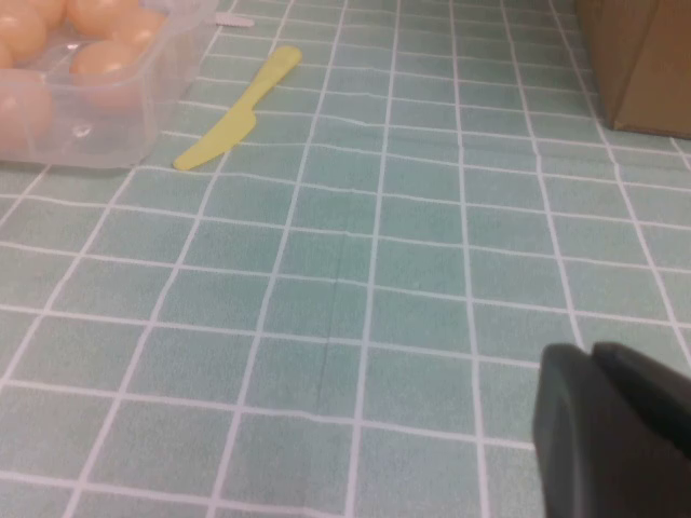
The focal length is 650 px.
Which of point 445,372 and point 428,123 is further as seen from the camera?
point 428,123

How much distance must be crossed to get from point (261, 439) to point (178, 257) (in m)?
0.115

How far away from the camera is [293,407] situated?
260 millimetres

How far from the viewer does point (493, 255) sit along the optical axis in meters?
0.334

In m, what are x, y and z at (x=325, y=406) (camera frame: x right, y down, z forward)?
(-0.004, 0.056, 0.261)

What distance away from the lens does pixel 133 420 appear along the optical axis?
9.95 inches

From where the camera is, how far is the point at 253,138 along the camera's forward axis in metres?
0.410

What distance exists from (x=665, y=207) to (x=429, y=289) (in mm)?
159

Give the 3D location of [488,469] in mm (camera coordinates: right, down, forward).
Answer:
(56, 75, 242)

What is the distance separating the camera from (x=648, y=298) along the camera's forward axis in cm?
31.5

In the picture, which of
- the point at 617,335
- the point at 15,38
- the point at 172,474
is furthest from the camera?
the point at 15,38

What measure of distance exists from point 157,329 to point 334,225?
0.110 metres

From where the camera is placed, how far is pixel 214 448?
0.803 feet

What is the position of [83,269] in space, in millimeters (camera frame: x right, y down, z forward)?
(-121, 1, 314)

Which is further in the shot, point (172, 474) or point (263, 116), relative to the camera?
point (263, 116)

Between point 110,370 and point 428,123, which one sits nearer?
point 110,370

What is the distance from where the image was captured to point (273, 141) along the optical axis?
407mm

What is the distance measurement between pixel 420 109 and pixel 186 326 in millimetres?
241

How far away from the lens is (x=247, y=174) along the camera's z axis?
380mm

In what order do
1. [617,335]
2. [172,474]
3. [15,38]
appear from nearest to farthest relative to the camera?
[172,474]
[617,335]
[15,38]

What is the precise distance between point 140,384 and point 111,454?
3.2cm

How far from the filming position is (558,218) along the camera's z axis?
360mm

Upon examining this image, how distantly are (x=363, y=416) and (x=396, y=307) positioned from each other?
0.208ft
